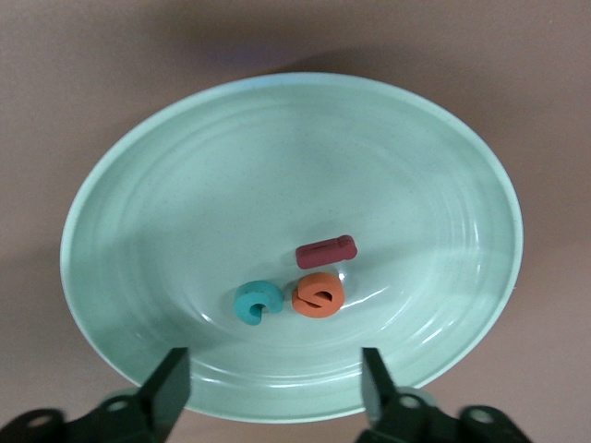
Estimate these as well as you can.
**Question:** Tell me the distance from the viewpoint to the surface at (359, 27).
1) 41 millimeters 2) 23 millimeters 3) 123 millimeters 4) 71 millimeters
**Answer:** 3

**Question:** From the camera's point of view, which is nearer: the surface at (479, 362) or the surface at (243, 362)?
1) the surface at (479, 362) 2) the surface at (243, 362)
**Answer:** 2

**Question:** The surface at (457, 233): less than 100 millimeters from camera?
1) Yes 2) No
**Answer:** 2

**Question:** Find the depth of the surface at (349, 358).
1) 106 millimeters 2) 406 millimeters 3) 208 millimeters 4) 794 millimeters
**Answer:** 3

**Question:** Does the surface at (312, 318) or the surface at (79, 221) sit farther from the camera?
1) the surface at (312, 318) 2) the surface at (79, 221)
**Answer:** 1

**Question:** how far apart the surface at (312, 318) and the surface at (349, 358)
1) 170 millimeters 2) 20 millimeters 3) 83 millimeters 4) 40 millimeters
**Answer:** 4

